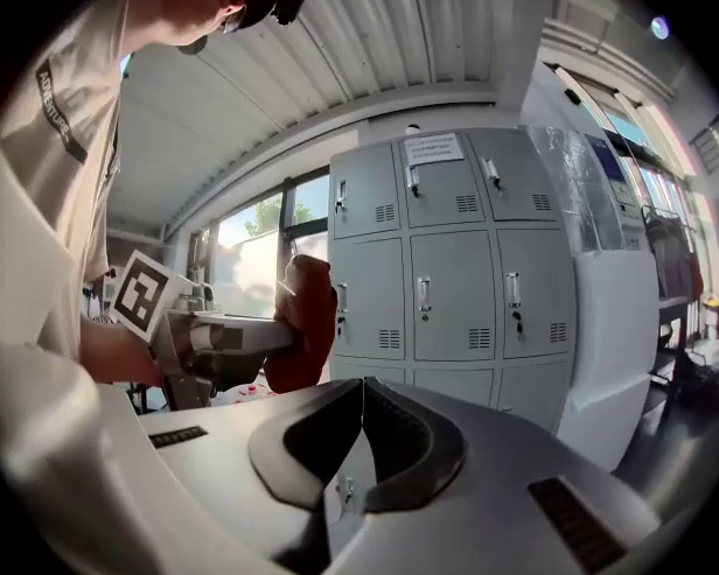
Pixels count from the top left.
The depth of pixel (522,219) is 0.443 m.
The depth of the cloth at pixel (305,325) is 0.163 m.
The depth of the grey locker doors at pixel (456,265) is 0.517 m.
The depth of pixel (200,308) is 0.149 m.
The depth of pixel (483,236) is 0.491 m.
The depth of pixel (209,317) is 0.129 m.
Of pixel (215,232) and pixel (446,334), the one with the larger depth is pixel (215,232).
